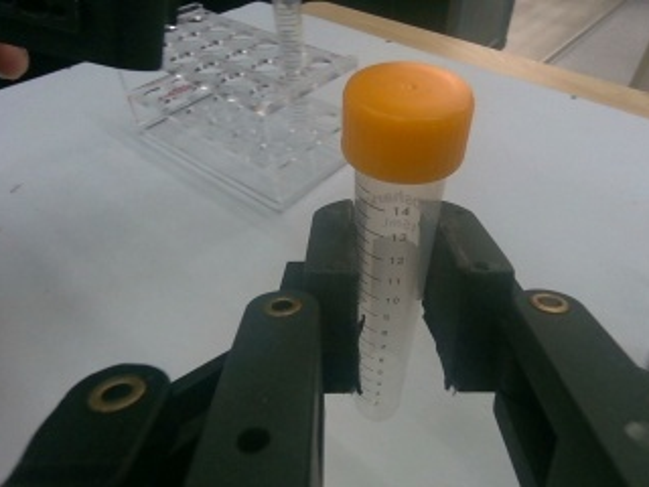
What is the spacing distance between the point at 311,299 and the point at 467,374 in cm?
3.4

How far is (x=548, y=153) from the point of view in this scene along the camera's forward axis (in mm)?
316

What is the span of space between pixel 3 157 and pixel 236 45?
0.631ft

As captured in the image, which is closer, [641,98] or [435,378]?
[435,378]

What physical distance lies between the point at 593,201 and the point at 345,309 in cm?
27.0

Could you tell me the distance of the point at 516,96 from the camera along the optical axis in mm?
376

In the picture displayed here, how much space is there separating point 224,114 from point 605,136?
0.289 m

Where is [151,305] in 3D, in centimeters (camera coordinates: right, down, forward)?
(-8.9, 3.2, 23.6)

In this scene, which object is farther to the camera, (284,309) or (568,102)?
(568,102)

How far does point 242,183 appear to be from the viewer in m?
0.304

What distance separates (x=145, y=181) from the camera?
0.311m

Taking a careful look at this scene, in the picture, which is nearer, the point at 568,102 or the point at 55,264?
the point at 55,264

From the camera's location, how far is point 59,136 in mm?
354

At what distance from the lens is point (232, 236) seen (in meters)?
0.269

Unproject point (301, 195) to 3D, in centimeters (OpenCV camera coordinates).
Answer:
(-1.5, -3.1, 29.3)

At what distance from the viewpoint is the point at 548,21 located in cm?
235.4

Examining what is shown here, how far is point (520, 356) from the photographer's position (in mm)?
65

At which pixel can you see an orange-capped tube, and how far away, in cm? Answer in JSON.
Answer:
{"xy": [396, 252], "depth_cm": 7.4}
